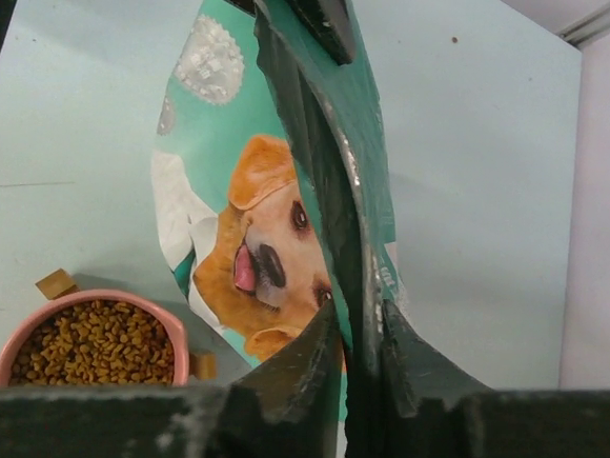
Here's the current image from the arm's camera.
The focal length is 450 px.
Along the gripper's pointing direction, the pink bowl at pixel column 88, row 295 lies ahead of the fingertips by 11 cm.
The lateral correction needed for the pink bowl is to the left.
